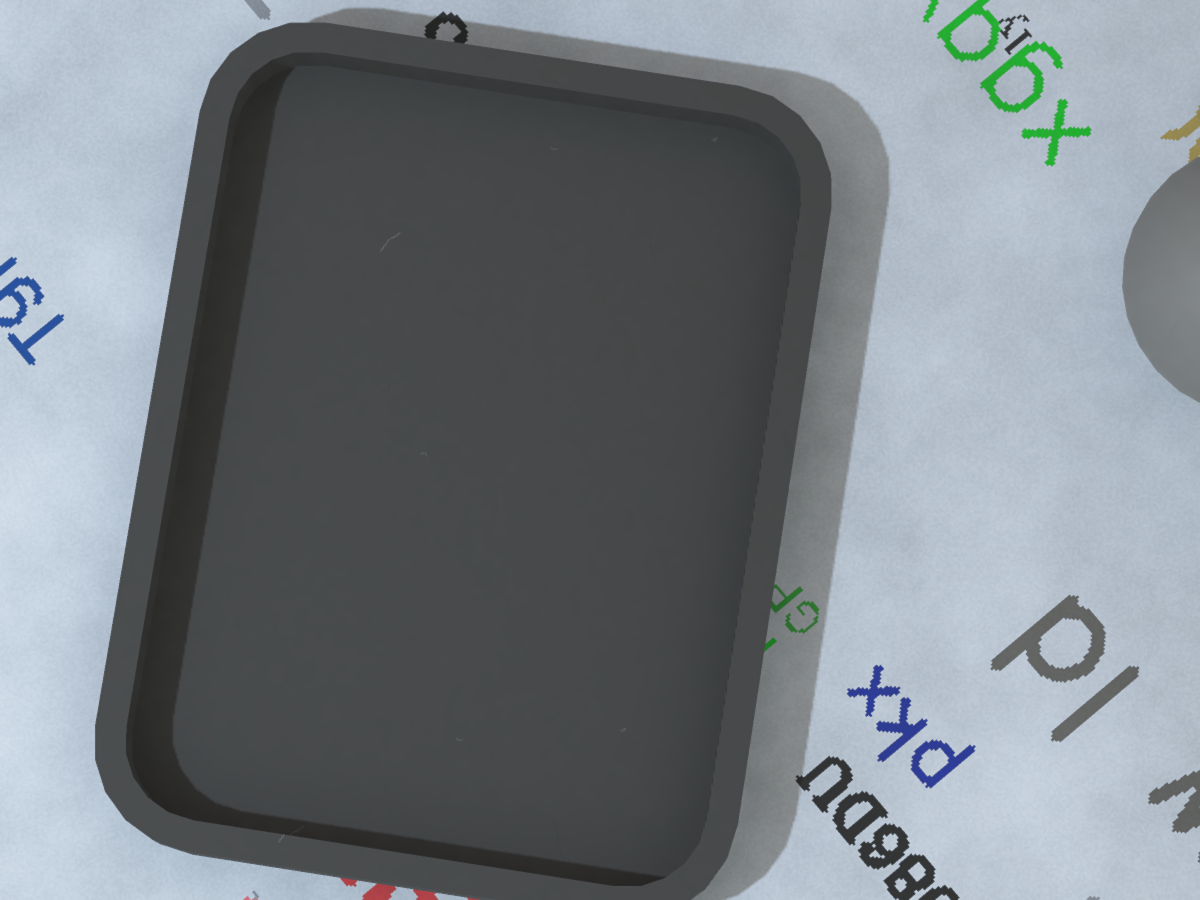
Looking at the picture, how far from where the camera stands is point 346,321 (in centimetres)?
117.8

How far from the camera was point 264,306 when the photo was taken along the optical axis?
1179mm

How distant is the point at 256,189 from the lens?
1.183 metres

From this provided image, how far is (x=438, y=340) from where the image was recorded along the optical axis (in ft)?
3.863

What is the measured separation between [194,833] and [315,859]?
0.030 meters

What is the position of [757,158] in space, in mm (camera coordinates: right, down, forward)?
(39, -73, 1184)

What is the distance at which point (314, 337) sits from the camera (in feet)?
3.863

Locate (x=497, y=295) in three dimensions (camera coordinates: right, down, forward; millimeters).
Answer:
(-26, -38, 1179)

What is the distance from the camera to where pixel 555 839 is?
1161 mm

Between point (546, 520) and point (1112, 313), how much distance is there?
151 mm

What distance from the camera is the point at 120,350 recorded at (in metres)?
1.180

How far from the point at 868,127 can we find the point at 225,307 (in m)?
0.167

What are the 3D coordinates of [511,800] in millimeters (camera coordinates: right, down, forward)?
(-22, 86, 1162)

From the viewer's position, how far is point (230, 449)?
1.174 m

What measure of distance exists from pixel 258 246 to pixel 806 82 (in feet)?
0.470

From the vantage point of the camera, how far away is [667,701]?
116.6cm

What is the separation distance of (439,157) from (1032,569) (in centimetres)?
18.0

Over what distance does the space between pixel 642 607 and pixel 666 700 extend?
0.078 ft
